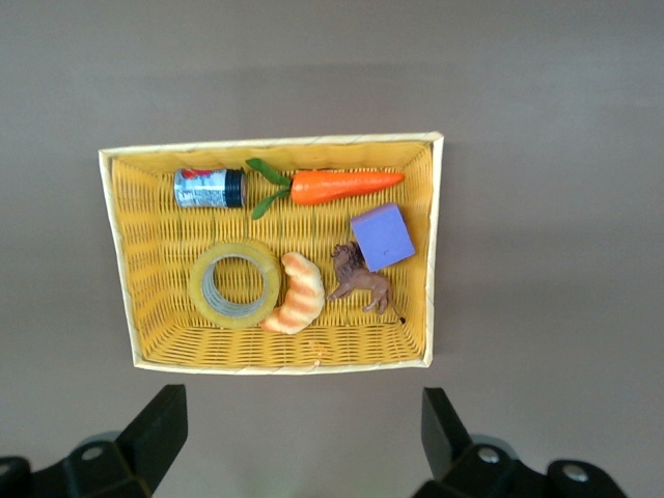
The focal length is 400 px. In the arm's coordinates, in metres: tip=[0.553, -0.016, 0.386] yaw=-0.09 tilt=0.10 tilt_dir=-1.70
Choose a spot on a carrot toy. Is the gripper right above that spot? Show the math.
Carrot toy: at (309, 187)
Going straight down, the gripper lands at: (324, 234)
Gap right in the image ≈ -0.017 m
Gap up in the image ≈ 0.065 m
Image right, in the arm's axes = (cos(yaw), sin(yaw)) = (cos(-0.09), sin(-0.09)) = (0.996, -0.090)
Image up, in the arm's axes = (-sin(yaw), cos(yaw)) = (0.090, 0.996)
Move = gap right * image right + gap up * image up = -0.017 * (0.996, -0.090) + 0.065 * (0.090, 0.996) = (-0.011, 0.066) m
Target = tip + move = (0.553, -0.016) + (-0.011, 0.066) = (0.542, 0.050) m
Length of the move = sqrt((-0.011)^2 + 0.066^2) = 0.067 m
Lined up (within 0.02 m)? 0.067 >= 0.02, so no
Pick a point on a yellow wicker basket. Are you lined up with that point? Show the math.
Yellow wicker basket: at (160, 238)
Going straight down, the gripper lands at: (324, 234)
Gap right in the image ≈ -0.220 m
Gap up in the image ≈ -0.002 m
Image right, in the arm's axes = (cos(yaw), sin(yaw)) = (cos(-0.09), sin(-0.09)) = (0.996, -0.090)
Image up, in the arm's axes = (-sin(yaw), cos(yaw)) = (0.090, 0.996)
Move = gap right * image right + gap up * image up = -0.220 * (0.996, -0.090) + (-0.002) * (0.090, 0.996) = (-0.219, 0.018) m
Target = tip + move = (0.553, -0.016) + (-0.219, 0.018) = (0.334, 0.002) m
Length of the move = sqrt((-0.219)^2 + 0.018^2) = 0.220 m
Lined up (within 0.02 m)? 0.220 >= 0.02, so no
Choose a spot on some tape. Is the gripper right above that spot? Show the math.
Tape: at (229, 315)
Going straight down, the gripper lands at: (324, 234)
Gap right in the image ≈ -0.121 m
Gap up in the image ≈ -0.094 m
Image right, in the arm's axes = (cos(yaw), sin(yaw)) = (cos(-0.09), sin(-0.09)) = (0.996, -0.090)
Image up, in the arm's axes = (-sin(yaw), cos(yaw)) = (0.090, 0.996)
Move = gap right * image right + gap up * image up = -0.121 * (0.996, -0.090) + (-0.094) * (0.090, 0.996) = (-0.129, -0.083) m
Target = tip + move = (0.553, -0.016) + (-0.129, -0.083) = (0.424, -0.099) m
Length of the move = sqrt((-0.129)^2 + (-0.083)^2) = 0.153 m
Lined up (within 0.02 m)? 0.153 >= 0.02, so no
